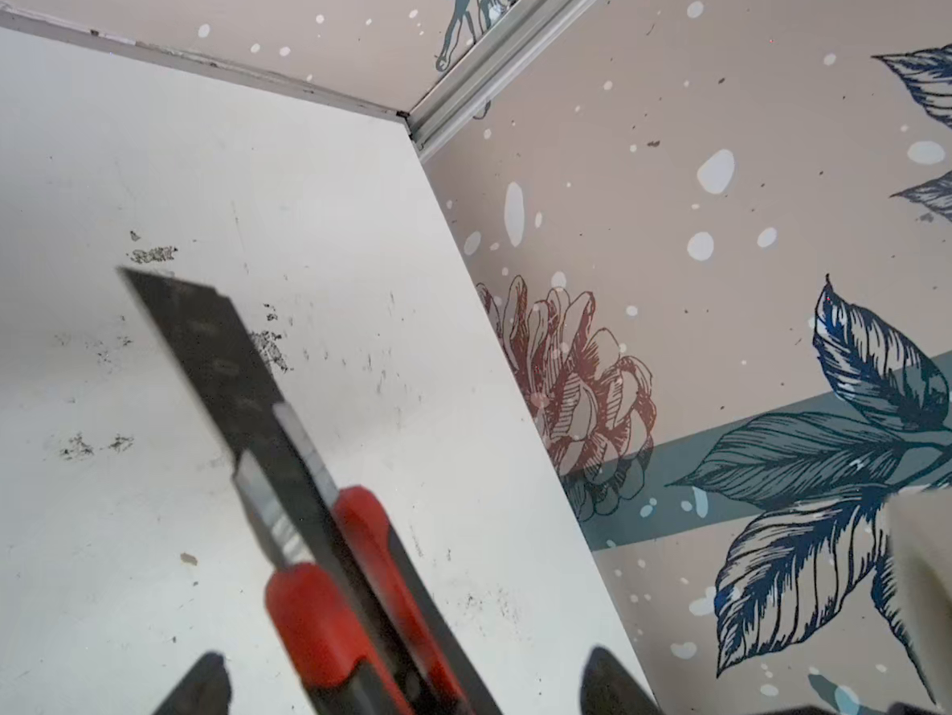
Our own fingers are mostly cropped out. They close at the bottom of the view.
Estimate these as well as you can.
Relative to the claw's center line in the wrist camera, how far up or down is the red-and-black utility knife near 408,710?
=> 0.7 centimeters down
